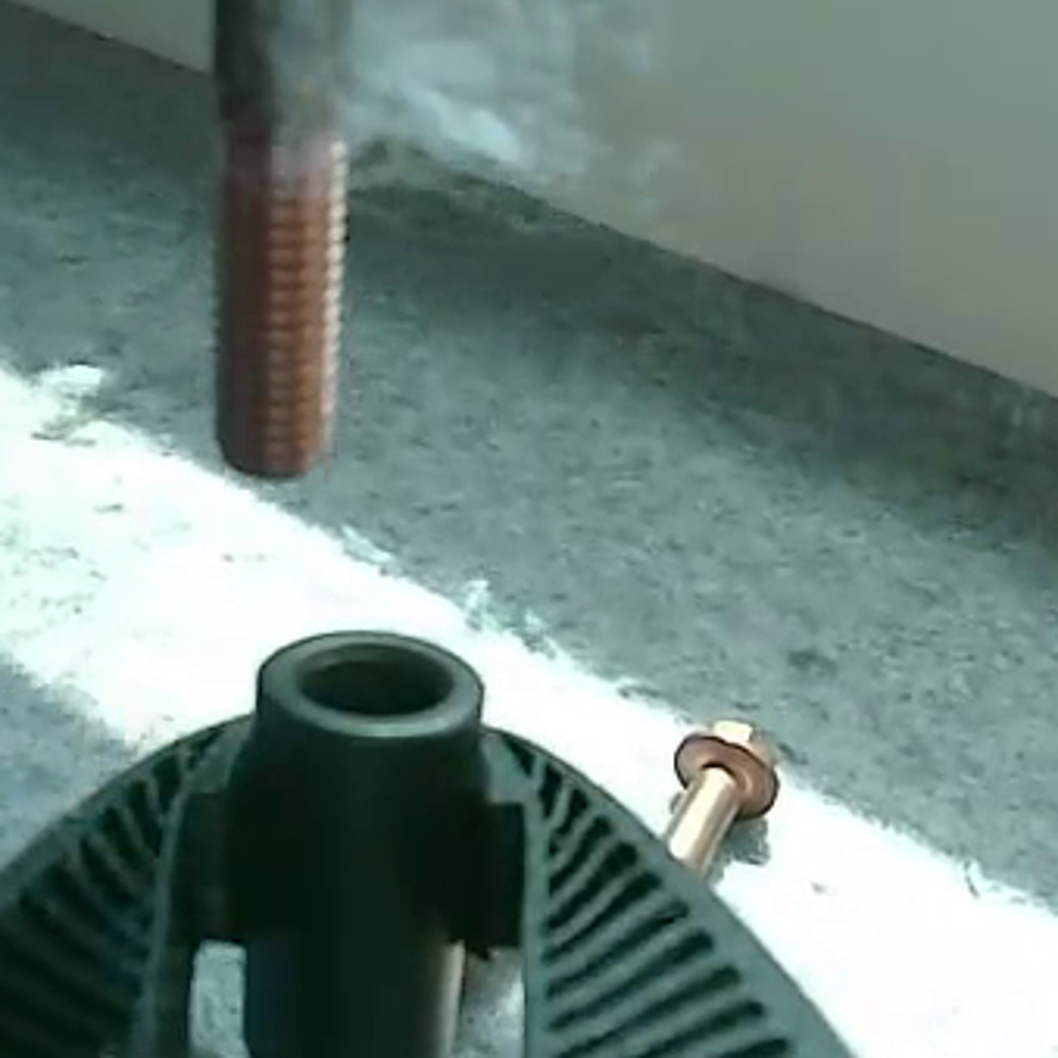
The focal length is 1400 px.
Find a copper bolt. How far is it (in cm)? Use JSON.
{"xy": [728, 769], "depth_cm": 26.1}
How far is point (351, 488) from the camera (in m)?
0.339
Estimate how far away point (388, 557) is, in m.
0.320
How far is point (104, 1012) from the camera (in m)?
0.089
